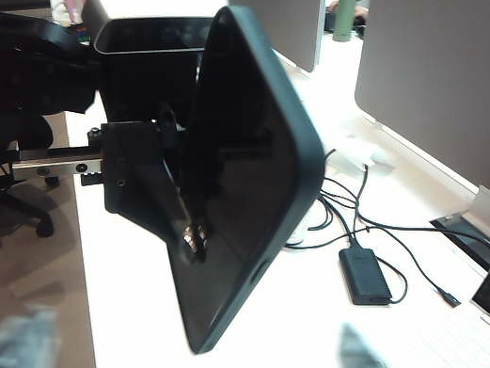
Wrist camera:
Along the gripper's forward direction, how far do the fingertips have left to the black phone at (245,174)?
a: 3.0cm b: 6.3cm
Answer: b
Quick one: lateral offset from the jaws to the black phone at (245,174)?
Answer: Right: 1.2cm
